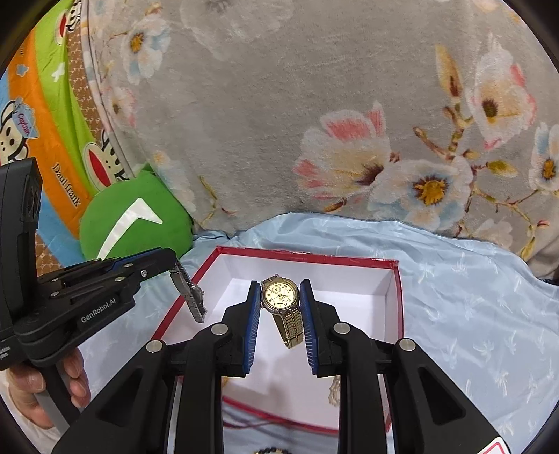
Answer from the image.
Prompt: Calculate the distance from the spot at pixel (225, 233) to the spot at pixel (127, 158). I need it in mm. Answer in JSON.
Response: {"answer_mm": 392}

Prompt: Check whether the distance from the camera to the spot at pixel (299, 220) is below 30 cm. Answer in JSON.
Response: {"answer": false}

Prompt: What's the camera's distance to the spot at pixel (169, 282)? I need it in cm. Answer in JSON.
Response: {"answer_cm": 48.3}

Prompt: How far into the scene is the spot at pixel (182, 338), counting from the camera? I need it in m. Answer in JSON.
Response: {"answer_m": 0.314}

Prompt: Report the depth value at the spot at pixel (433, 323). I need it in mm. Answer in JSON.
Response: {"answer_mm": 279}

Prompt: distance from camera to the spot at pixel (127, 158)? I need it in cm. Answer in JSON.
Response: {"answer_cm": 50.2}

